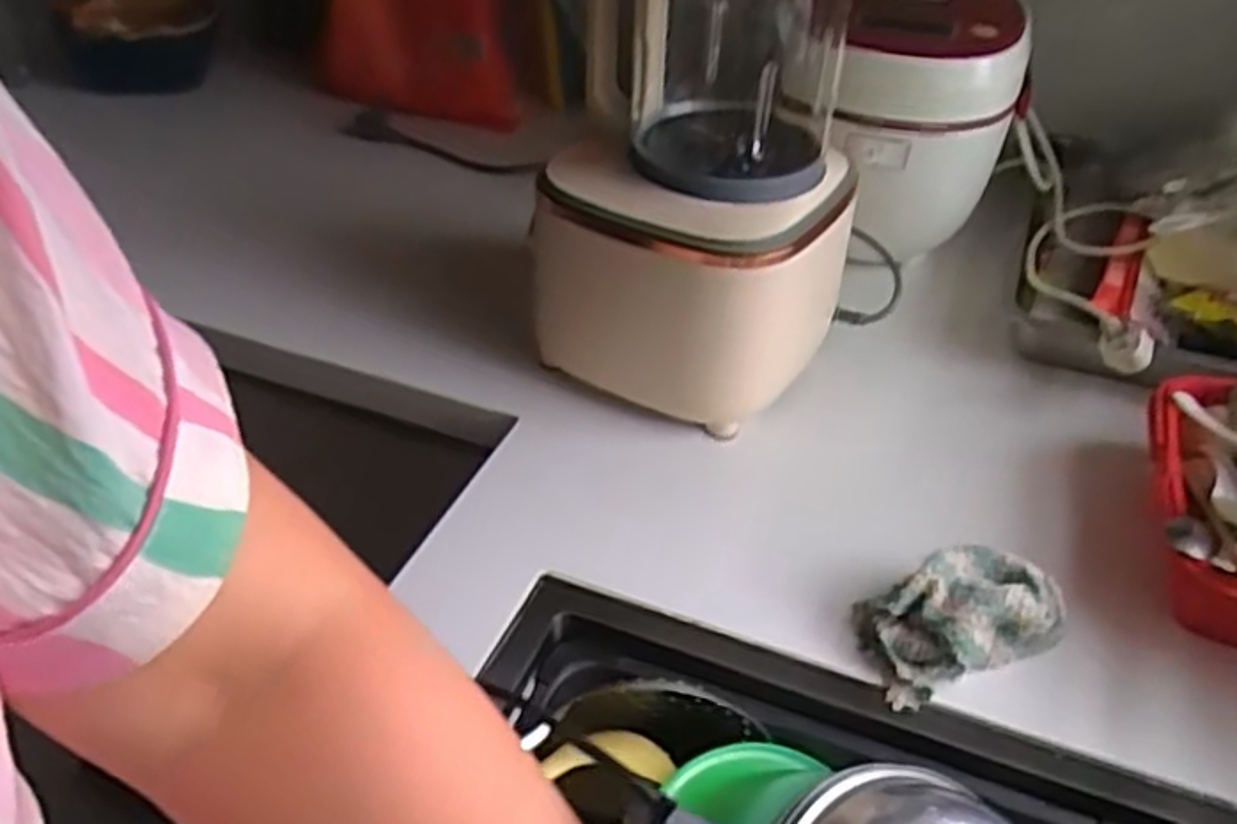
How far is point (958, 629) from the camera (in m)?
0.57
